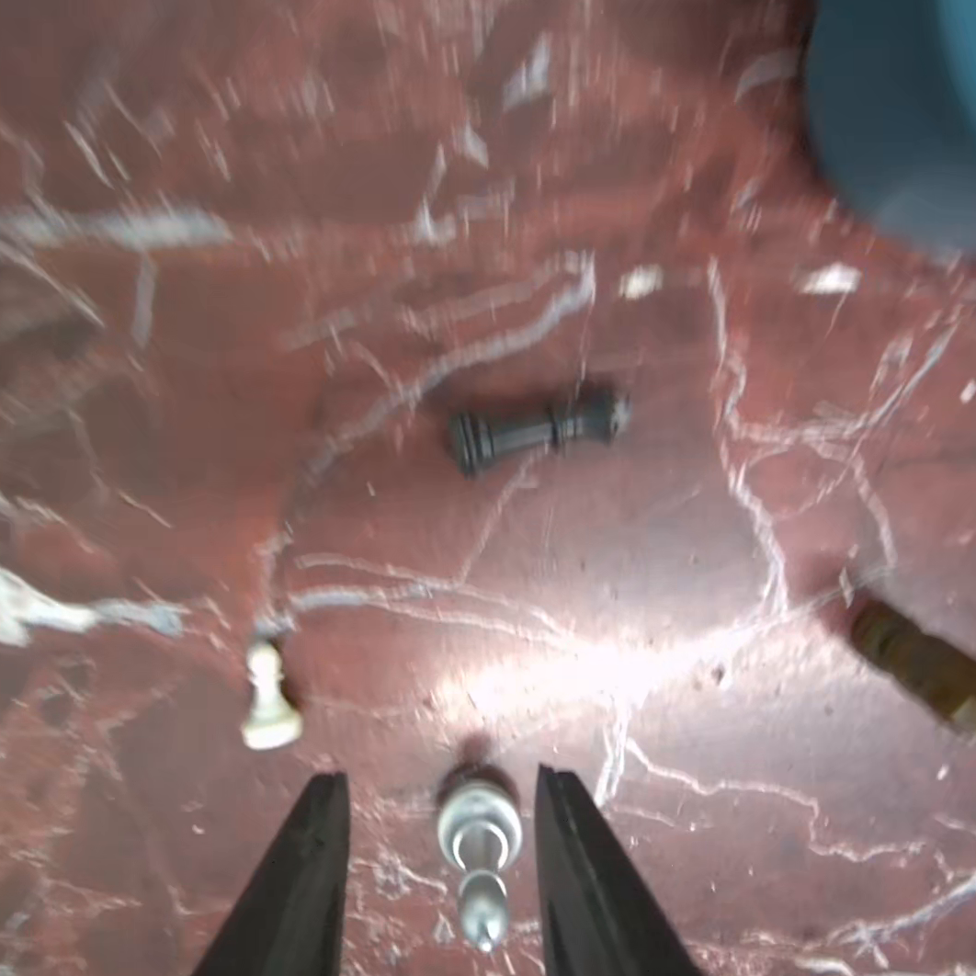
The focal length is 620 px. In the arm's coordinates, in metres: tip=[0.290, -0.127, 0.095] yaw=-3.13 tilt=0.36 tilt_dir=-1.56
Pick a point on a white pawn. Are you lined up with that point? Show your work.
White pawn: pixel (269, 706)
Where the gripper would land: (441, 601)
Offset right in the picture: about -0.048 m
Offset up in the picture: about -0.026 m
Picture right, in the arm's axes = (cos(yaw), sin(yaw)) = (cos(-3.13), sin(-3.13)) = (-1.000, -0.012)
Picture up, in the arm's axes = (-sin(yaw), cos(yaw)) = (0.012, -1.000)
Move = offset right * picture right + offset up * picture up = -0.048 * (-1.000, -0.012) + (-0.026) * (0.012, -1.000) = (0.048, 0.027) m
New position = tip + move = (0.290, -0.127) + (0.048, 0.027) = (0.338, -0.100) m
Distance to move = sqrt(0.048^2 + 0.027^2) = 0.055 m
Lined up (within 0.02 m)? 0.055 >= 0.02, so no
